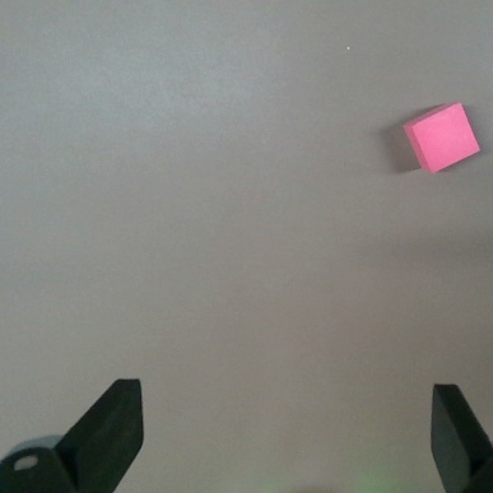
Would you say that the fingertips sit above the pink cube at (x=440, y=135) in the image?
no
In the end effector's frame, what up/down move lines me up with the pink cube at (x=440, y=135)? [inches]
up: 5.0 inches
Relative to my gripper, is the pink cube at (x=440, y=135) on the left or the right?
right
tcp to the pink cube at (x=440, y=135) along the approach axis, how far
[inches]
15.6 inches
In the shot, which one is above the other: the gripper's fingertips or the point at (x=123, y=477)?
the gripper's fingertips
